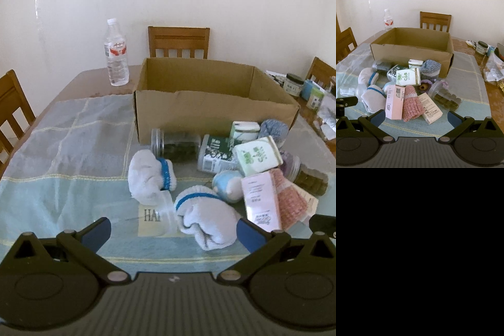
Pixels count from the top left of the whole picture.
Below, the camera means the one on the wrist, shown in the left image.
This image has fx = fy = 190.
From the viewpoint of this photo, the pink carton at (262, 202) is 8.0in away.
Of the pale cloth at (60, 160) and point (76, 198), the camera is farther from the pale cloth at (60, 160).
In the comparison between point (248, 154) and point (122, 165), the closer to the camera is point (248, 154).
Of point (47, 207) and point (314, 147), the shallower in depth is point (47, 207).
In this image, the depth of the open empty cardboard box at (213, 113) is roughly 11.4in.
